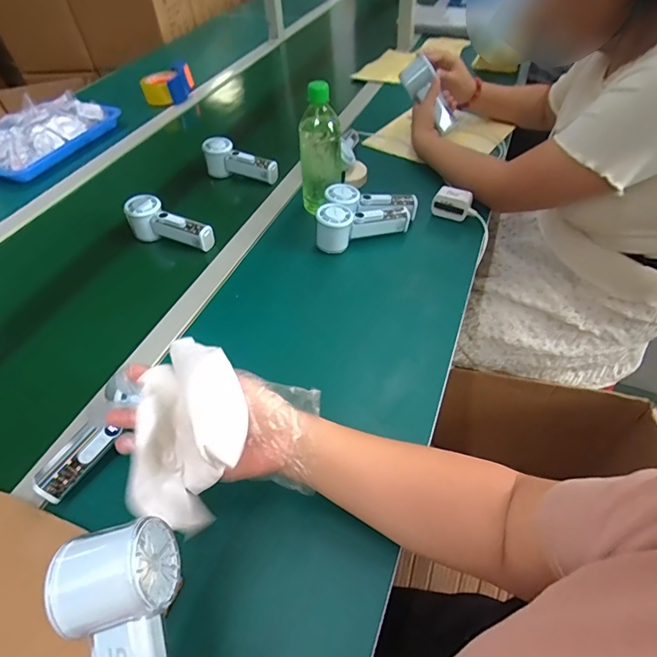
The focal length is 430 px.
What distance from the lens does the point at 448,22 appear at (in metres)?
1.575

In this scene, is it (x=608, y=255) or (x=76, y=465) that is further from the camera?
(x=608, y=255)

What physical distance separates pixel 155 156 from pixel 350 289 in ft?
2.467

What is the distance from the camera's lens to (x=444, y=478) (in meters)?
0.383

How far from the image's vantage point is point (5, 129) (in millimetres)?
998

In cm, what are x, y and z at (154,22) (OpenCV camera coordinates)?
(-72.7, -127.7, 181.2)

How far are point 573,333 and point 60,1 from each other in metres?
2.217

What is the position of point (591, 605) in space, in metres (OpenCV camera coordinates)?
(0.137, 0.144, 0.226)

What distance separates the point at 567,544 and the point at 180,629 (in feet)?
1.053

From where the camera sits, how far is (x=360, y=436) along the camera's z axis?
406mm

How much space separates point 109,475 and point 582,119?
0.756 metres

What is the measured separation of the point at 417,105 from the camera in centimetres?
87.7

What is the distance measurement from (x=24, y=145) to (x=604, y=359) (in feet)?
4.124

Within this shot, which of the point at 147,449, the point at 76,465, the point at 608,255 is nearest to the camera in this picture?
the point at 147,449

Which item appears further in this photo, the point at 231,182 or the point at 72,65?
the point at 72,65

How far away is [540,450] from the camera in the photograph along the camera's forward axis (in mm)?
1021

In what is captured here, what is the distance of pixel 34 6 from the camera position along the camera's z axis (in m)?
1.735

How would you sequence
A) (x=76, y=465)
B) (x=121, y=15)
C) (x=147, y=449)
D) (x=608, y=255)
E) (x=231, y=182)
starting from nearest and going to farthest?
(x=147, y=449) → (x=76, y=465) → (x=608, y=255) → (x=231, y=182) → (x=121, y=15)

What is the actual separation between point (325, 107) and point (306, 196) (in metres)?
0.149

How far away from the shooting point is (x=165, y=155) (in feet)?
3.794

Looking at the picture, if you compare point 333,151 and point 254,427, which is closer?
point 254,427

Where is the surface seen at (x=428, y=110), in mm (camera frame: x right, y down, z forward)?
(191, -415, 827)

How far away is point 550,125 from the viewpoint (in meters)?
0.984
